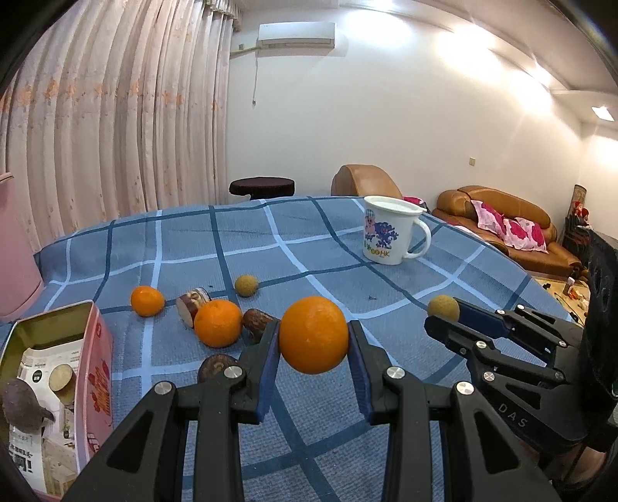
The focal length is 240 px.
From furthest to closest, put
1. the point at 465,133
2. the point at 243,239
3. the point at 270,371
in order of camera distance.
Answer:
the point at 465,133
the point at 243,239
the point at 270,371

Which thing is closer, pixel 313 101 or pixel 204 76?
pixel 204 76

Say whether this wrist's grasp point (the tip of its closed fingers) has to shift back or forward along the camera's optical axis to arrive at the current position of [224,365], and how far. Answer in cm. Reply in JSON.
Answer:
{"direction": "forward", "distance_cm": 2.7}

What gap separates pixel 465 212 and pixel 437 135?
92.9 cm

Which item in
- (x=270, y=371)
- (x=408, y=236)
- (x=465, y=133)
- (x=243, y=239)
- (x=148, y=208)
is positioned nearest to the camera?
(x=270, y=371)

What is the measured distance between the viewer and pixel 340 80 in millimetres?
1915

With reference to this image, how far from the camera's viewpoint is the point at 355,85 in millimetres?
1931

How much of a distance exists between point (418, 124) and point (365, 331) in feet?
8.779

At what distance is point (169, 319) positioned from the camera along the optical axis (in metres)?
0.225

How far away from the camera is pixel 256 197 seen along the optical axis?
2.050m

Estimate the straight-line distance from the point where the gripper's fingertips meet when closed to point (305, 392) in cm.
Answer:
7.6

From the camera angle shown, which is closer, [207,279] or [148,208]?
[207,279]

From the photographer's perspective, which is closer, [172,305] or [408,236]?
[172,305]

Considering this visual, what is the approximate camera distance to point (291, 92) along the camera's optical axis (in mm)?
2014

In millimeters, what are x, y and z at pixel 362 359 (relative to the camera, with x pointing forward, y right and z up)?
(88, 20, -37)

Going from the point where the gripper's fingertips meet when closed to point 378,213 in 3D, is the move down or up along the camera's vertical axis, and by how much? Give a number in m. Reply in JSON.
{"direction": "up", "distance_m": 0.114}

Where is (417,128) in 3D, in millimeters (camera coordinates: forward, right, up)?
(2085, 1157, 1498)

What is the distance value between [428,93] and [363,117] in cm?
85.2

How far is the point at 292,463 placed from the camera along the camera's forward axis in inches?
4.50

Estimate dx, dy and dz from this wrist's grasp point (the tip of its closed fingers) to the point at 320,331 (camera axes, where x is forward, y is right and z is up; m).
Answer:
(-0.028, 0.004, 0.006)

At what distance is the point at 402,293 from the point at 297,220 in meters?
0.241

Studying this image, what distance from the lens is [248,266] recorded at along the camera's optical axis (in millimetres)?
337

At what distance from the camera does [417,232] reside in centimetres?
43.2

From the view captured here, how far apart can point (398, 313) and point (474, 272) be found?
0.565 ft

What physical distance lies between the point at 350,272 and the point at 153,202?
4.895 ft

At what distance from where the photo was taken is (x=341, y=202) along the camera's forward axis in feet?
1.659

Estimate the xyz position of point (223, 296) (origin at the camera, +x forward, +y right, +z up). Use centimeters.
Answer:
(27.2, -10.6, -3.6)
